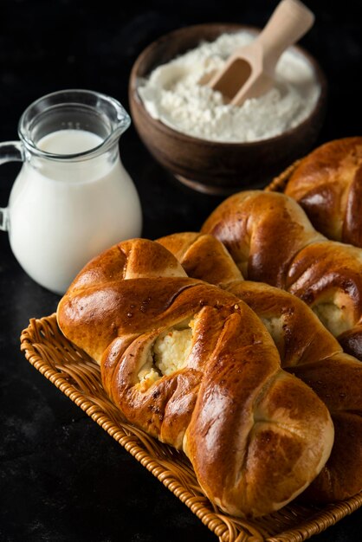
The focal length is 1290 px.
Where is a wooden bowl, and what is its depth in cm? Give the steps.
Pixel: (217, 155)
Opposite edges: (131, 74), (283, 169)
Span in the image = sqrt((283 - 131)**2 + (169 - 74)**2) = 179 px
Physical span ~ 12.8 cm
Distance from the camera = focal length * physical span / span in the image = 1290 * 12.8 / 179 = 92.2 cm
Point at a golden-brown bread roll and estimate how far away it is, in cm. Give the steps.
Pixel: (197, 377)
Opposite edges: (91, 263), (304, 487)
Span in the image = sqrt((304 - 91)**2 + (487 - 263)**2) = 309 px
Physical span ~ 17.5 cm
Distance from the camera = focal length * physical span / span in the image = 1290 * 17.5 / 309 = 73.1 cm
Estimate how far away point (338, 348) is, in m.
0.766
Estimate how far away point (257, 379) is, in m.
0.711
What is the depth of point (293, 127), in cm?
91.7
